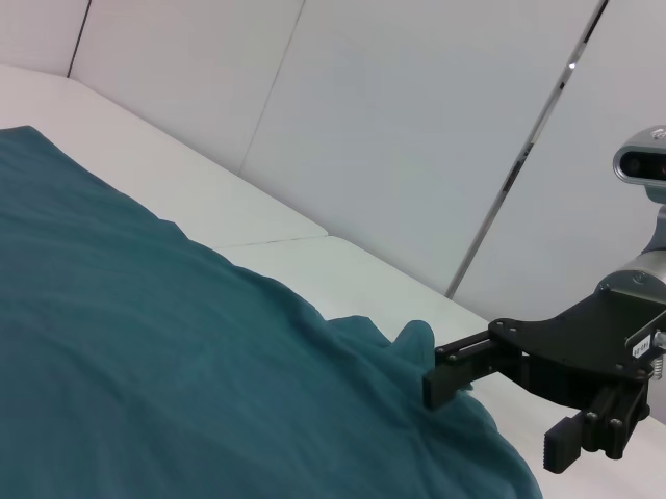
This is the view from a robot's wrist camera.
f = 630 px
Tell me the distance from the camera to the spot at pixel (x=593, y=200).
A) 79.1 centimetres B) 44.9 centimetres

A

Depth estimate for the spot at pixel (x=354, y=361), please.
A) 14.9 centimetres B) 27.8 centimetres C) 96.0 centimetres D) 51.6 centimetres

D

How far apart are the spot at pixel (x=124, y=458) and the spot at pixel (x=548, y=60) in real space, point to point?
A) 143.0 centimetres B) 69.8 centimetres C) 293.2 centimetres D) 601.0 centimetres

B

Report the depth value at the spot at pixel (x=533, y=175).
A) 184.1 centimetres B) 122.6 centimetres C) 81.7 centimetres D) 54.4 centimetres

C

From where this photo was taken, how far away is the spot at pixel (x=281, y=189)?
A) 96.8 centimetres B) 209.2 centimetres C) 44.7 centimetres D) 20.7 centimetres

A

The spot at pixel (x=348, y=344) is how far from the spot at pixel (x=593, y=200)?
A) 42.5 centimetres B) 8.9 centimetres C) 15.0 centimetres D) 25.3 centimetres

A

